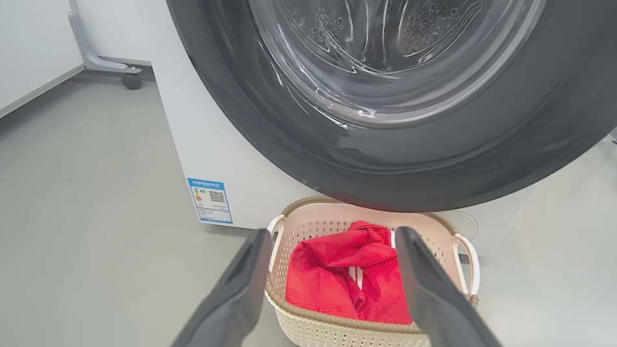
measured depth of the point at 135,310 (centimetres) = 46
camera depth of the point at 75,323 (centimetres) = 43
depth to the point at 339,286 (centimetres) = 44
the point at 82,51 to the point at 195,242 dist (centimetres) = 92
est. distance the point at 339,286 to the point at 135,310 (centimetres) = 30
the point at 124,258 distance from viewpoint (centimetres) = 52
